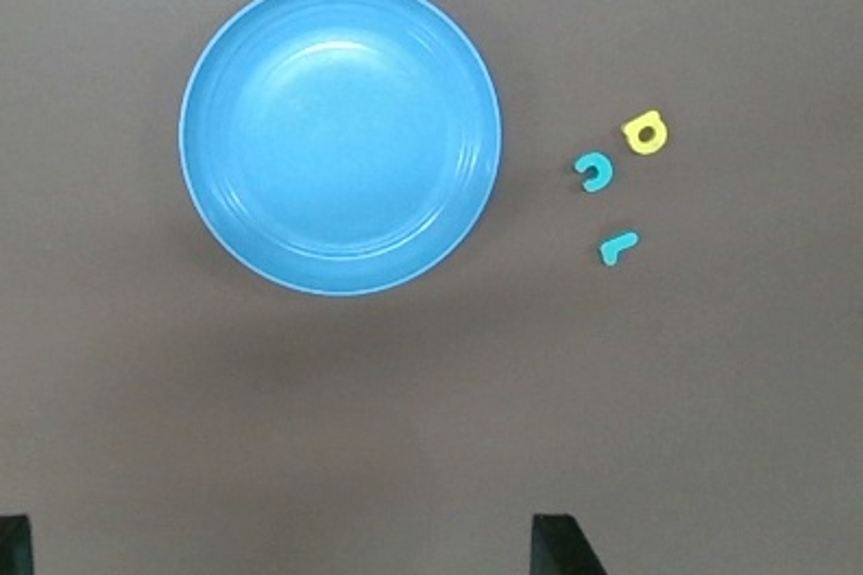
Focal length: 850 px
Up or down in my own frame, to aim at the blue plate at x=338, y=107?
up

Say the depth of the blue plate. Give it in mm. Digits only.
536

how far is the blue plate off the gripper centerline, left or right? Give it in mm.
10 right

